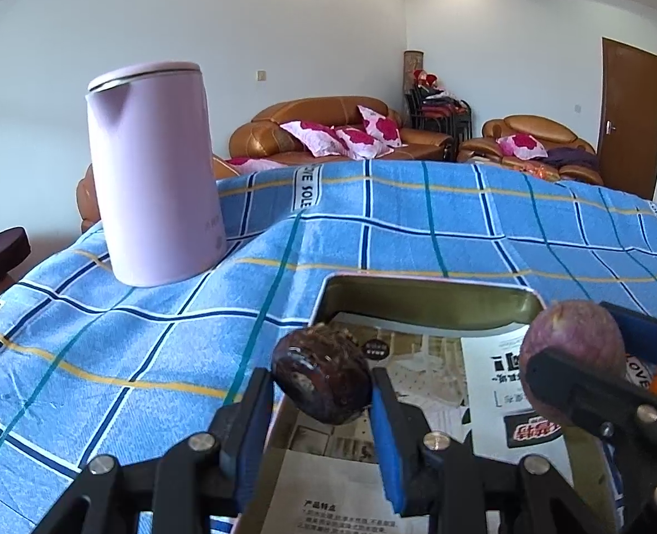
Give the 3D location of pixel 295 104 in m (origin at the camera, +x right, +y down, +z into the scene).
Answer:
(-0.255, -1.324, 2.521)

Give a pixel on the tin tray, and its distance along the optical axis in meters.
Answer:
[430, 283], 0.221 meters

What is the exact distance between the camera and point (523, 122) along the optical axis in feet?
10.193

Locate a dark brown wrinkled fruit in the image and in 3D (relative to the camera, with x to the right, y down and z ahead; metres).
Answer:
(319,375), at (-0.003, 0.033, 0.100)

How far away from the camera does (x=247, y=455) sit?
7.4 centimetres

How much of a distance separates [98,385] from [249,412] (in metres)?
0.180

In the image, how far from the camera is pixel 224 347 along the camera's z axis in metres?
0.225

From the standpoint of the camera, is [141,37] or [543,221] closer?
[543,221]

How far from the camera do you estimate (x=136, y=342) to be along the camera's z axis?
0.236 m

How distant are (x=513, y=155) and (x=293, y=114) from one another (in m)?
2.110

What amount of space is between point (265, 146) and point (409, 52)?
118.93 inches

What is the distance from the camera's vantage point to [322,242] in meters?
0.353

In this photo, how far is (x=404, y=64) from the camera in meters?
3.875

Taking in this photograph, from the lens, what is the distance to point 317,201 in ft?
1.350

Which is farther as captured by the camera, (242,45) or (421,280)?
(242,45)

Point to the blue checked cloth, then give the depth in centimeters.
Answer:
[68,357], 20.3 centimeters

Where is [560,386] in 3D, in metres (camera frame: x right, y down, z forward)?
(0.075, 0.037, 0.085)

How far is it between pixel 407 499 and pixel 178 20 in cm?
263.7

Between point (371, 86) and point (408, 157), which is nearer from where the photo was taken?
point (408, 157)

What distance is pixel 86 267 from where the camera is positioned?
0.314 m
